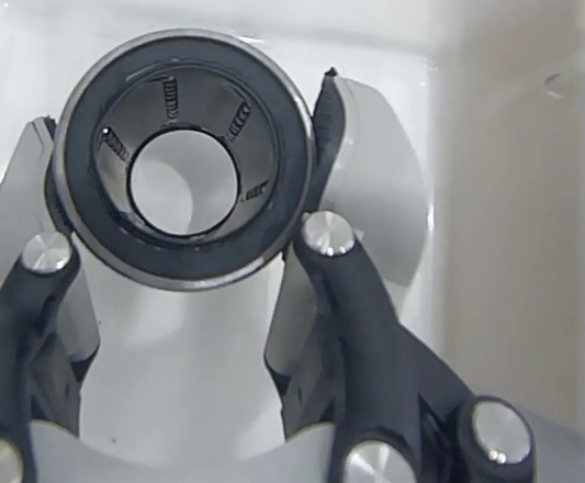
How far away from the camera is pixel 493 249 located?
175 millimetres

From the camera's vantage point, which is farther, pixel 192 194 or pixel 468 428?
pixel 192 194

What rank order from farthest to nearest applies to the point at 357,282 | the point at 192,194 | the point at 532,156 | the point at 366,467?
the point at 192,194, the point at 532,156, the point at 357,282, the point at 366,467

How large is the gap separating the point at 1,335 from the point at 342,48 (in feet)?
0.521

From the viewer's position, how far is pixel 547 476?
150 mm

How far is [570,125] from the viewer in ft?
0.472

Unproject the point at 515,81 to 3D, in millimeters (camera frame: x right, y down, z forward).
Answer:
(68, -48, 165)

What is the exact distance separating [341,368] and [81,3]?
0.519ft

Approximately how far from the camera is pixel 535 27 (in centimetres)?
15.4

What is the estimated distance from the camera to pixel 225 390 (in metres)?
0.187

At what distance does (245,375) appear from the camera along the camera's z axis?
188 mm

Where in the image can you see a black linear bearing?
[180, 97]

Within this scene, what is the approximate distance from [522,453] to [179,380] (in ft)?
0.413

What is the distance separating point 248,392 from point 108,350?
49 mm

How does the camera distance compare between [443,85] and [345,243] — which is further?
[443,85]

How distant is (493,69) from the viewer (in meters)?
0.176

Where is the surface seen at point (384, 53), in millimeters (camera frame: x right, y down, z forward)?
(35, -70, 197)

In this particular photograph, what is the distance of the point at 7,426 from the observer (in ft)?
0.211
